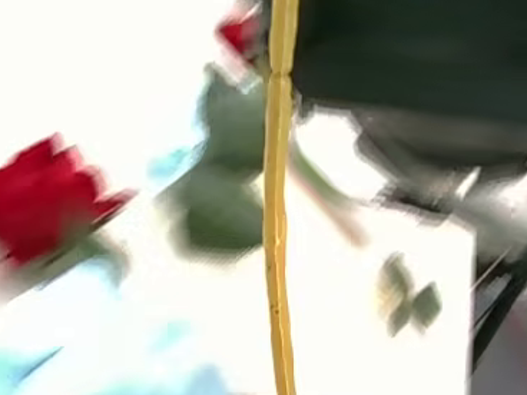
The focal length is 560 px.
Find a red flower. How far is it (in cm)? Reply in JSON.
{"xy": [36, 202], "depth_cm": 31.5}
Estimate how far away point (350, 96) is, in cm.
14.9
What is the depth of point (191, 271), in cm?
43.9
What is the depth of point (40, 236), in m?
0.321
